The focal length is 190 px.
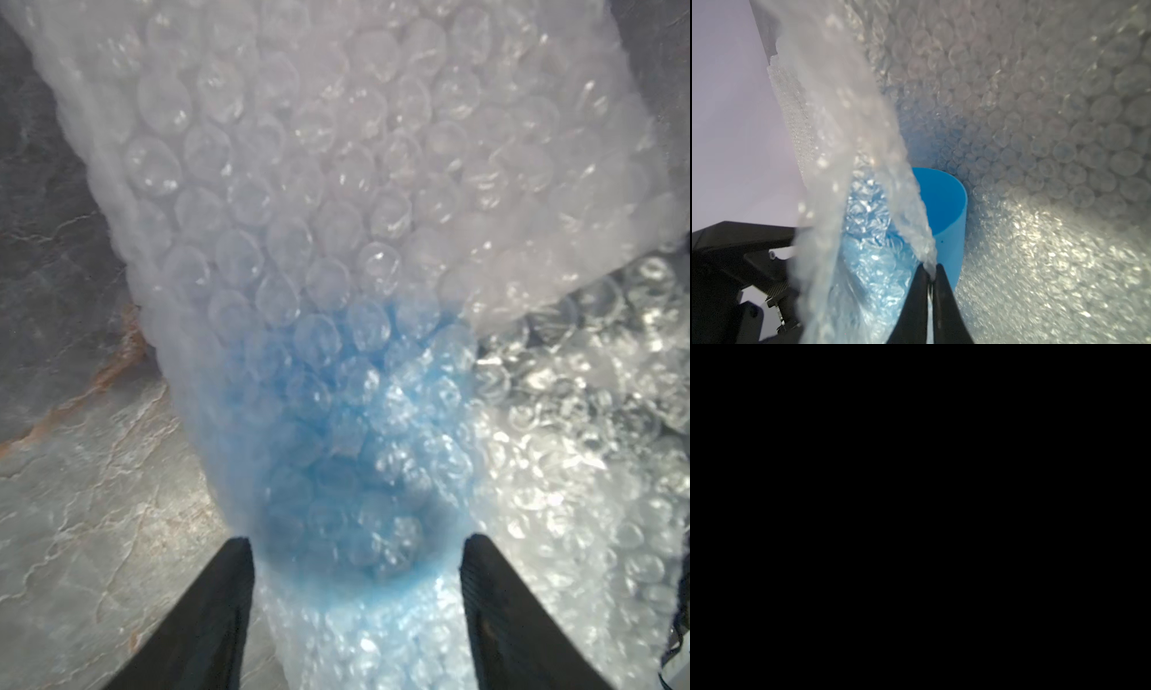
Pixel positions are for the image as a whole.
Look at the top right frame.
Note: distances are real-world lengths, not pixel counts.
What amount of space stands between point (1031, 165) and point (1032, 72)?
1.74 inches

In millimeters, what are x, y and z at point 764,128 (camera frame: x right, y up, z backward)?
(-433, 114, -545)

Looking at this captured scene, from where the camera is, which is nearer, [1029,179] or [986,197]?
[1029,179]

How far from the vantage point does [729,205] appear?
0.531 metres

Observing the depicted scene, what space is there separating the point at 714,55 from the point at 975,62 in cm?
65.2

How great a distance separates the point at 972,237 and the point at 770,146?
2.073 feet

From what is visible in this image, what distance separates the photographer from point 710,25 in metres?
0.447

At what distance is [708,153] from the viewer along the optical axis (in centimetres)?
48.5

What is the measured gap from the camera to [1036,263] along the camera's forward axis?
12.0 cm

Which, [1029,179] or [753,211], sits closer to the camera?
[1029,179]

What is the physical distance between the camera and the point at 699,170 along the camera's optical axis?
0.482 meters

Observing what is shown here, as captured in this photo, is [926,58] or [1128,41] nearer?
[1128,41]

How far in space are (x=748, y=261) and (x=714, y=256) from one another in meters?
0.016

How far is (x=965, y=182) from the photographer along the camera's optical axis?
142 mm

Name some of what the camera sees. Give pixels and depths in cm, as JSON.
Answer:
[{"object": "bubble wrap", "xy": [1039, 119], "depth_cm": 9.4}]

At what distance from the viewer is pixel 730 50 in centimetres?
47.3

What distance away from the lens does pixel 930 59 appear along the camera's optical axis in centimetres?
13.1

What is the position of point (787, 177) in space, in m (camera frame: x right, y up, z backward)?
(-0.410, -0.014, -0.605)
